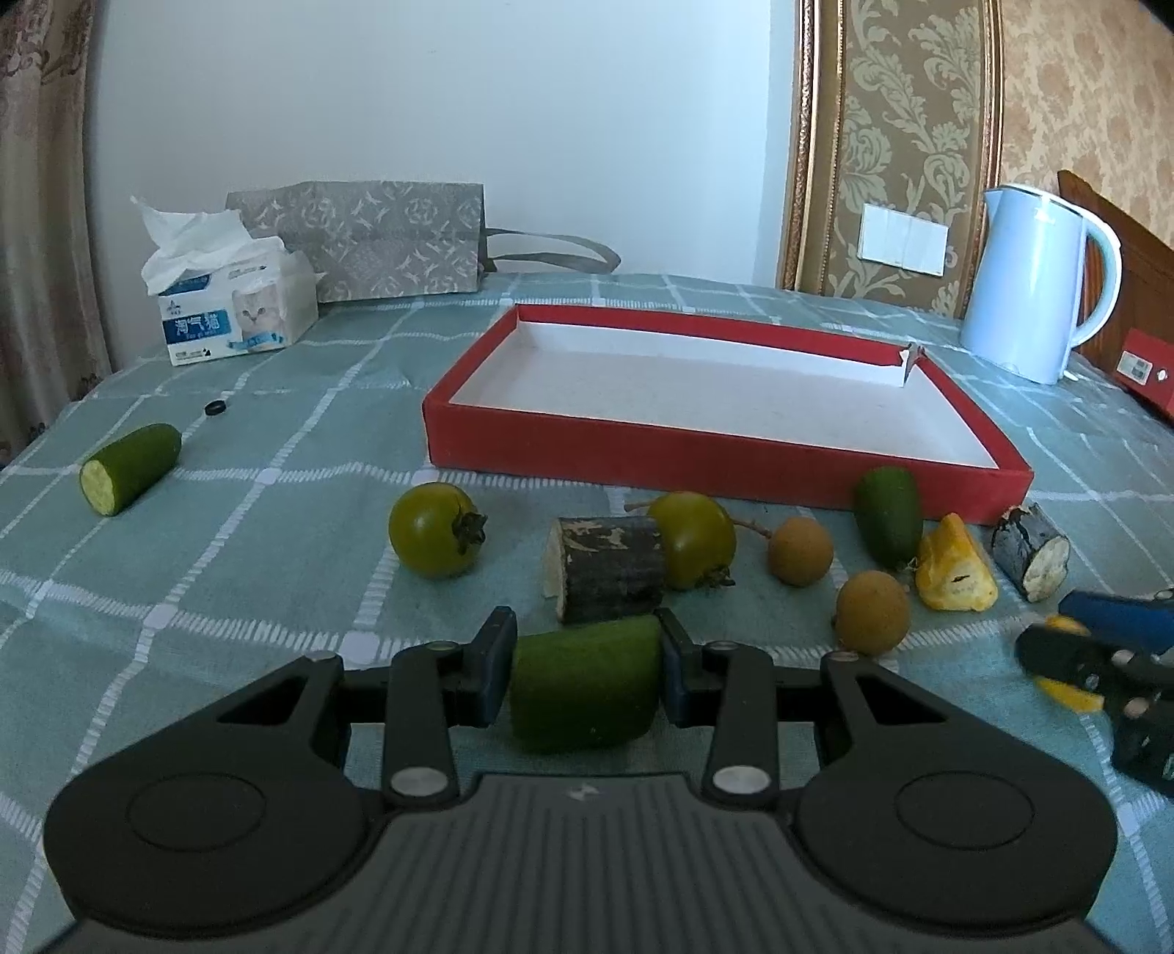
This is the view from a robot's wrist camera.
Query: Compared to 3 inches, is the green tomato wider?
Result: No
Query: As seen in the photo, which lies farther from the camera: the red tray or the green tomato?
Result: red tray
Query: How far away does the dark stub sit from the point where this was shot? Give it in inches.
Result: 6.5
